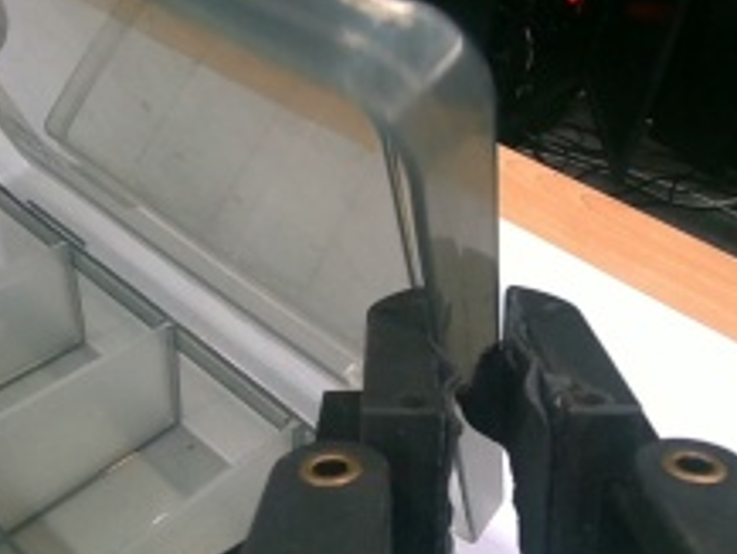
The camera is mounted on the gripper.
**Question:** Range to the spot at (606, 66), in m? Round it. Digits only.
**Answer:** 1.87

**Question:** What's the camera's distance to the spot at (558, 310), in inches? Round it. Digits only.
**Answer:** 4

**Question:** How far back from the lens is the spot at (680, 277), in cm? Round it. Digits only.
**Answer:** 36

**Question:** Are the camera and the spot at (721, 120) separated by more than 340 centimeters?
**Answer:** Nope

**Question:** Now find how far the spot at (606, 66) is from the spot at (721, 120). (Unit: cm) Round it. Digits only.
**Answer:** 31

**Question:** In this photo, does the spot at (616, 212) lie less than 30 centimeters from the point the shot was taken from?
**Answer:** Nope

